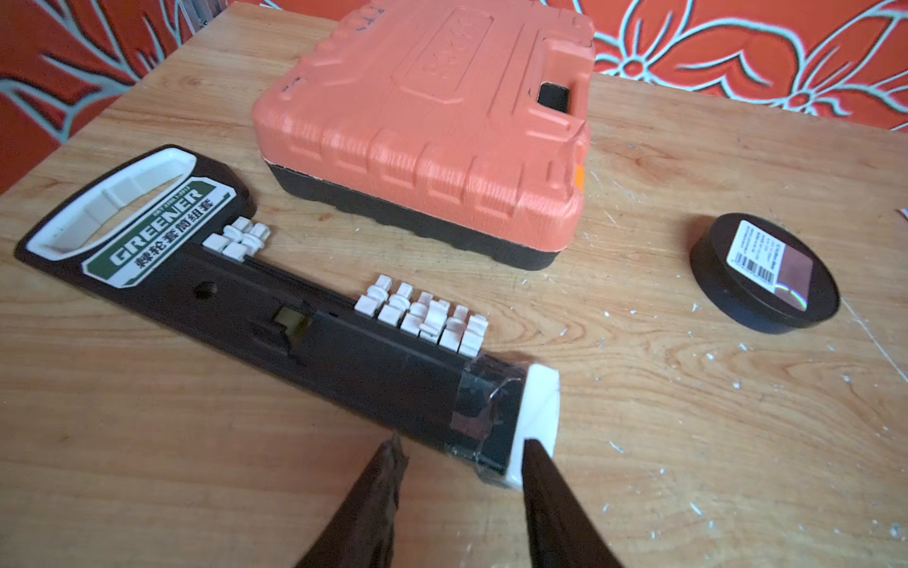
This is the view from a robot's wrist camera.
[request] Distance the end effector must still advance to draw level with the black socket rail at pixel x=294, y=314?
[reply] I'd say 2.6 inches.
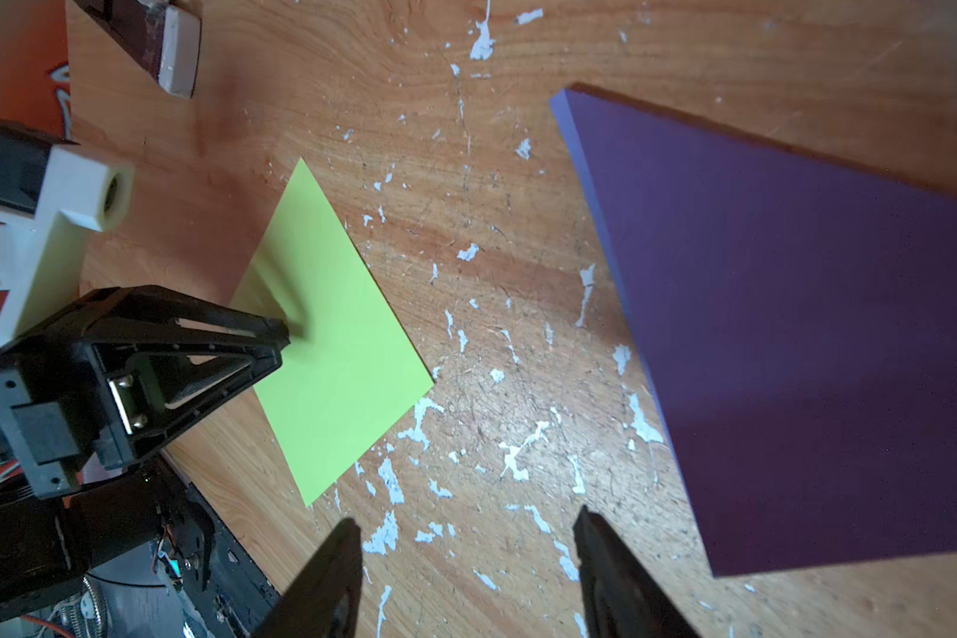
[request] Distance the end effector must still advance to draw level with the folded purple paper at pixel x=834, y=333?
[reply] I'd say 1.2 inches.
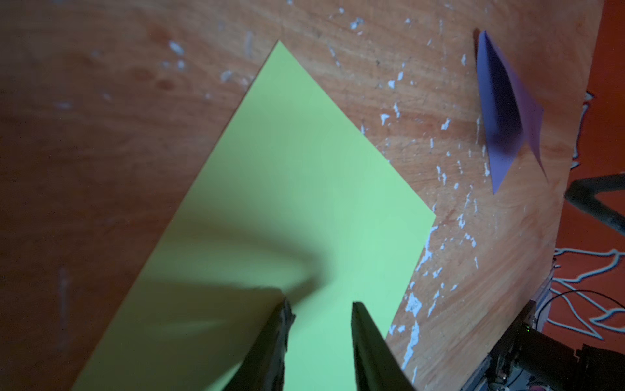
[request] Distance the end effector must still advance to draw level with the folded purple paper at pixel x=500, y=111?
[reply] I'd say 5.6 inches.
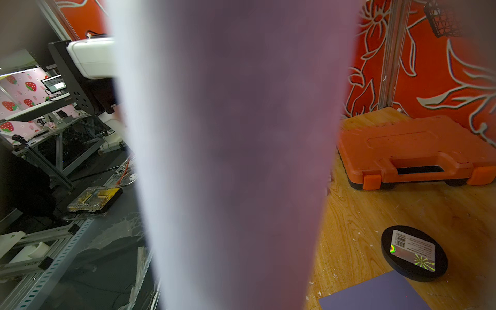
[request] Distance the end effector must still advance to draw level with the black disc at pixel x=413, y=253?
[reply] I'd say 5.2 inches.
